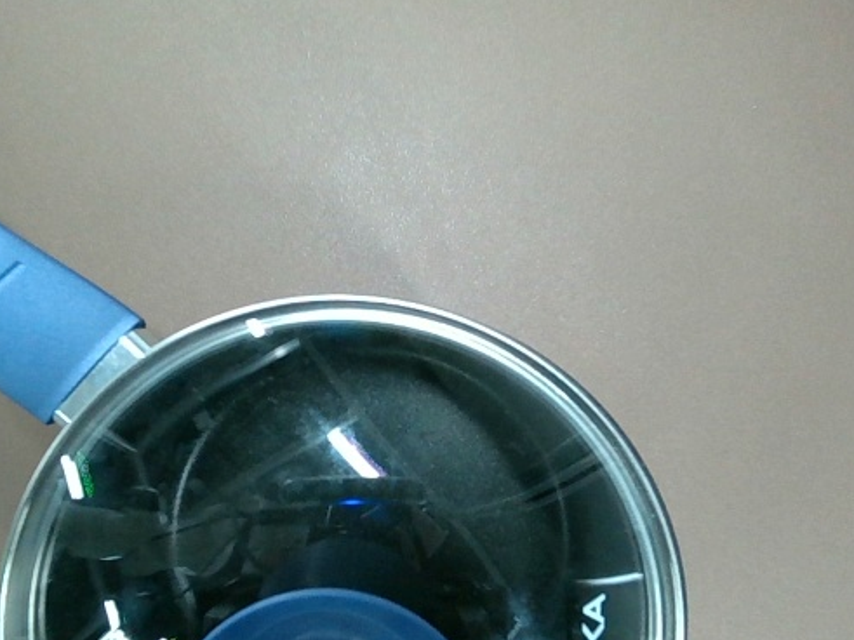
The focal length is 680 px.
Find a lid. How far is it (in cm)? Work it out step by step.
Pixel: (383, 449)
Endpoints: (16, 518), (670, 530)
Size in the image = sqrt((670 - 16)**2 + (530 - 518)**2) = 654 px
Physical size ~ 16.3 cm
Depth = focal length * physical size / size in the image = 680 * 16.3 / 654 = 16.9 cm
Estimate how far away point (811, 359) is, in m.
0.247
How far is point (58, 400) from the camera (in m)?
0.173
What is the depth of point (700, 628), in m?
0.256
